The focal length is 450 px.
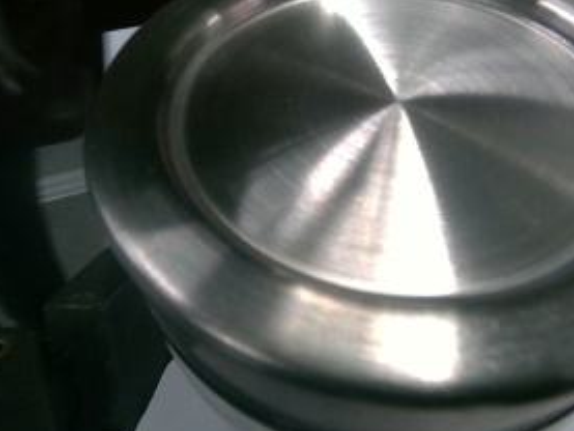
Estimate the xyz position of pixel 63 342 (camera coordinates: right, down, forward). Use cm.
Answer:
(-3.7, 2.1, 7.9)

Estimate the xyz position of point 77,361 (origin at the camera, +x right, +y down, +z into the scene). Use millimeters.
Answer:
(-35, 25, 79)

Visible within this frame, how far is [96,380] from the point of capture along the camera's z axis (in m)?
0.080

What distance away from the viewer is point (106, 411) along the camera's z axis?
82mm

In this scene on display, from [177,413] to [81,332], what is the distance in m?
0.144

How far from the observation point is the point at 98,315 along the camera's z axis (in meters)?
0.077

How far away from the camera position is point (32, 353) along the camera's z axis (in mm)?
72

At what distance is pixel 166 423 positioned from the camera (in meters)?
0.202

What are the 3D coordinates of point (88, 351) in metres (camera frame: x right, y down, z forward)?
(-0.033, 0.023, 0.079)

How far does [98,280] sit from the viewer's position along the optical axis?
0.083m

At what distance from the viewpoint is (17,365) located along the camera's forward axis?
0.229 feet

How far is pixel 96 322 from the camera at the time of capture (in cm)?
7.7

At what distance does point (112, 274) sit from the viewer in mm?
85
